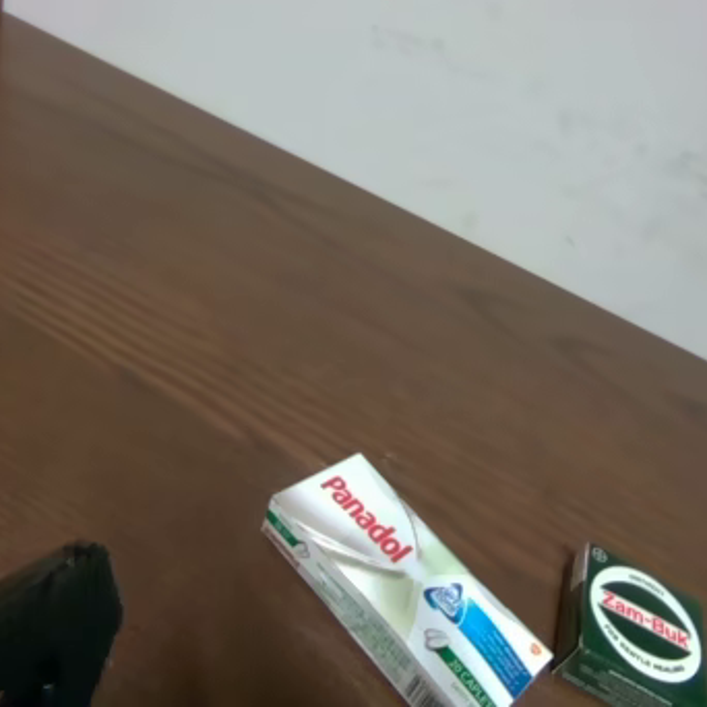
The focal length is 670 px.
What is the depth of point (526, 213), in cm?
60.4
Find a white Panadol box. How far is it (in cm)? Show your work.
Pixel: (457, 654)
Endpoints: (354, 635), (445, 549)
Size in pixels = √((445 - 354)² + (635 - 549)²) = 125 px
Actual size ≈ 4.9 cm
Depth = focal length · actual size / size in pixels = 670 · 4.9 / 125 = 26.3 cm
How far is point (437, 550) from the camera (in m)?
0.278
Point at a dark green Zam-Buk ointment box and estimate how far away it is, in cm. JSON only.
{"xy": [631, 658], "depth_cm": 28.0}
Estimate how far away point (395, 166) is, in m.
0.615
